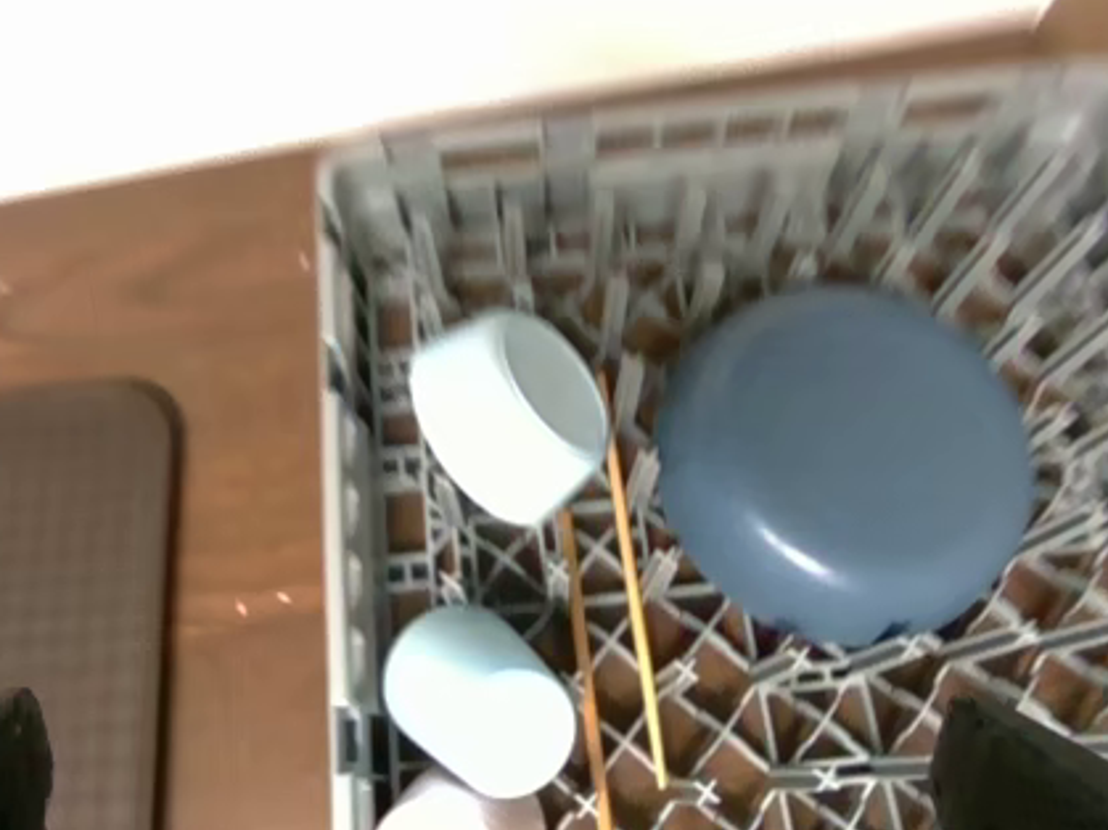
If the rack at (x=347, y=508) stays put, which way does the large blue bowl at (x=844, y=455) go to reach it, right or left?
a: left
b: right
a
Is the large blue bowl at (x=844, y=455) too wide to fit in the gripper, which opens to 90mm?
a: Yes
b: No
a
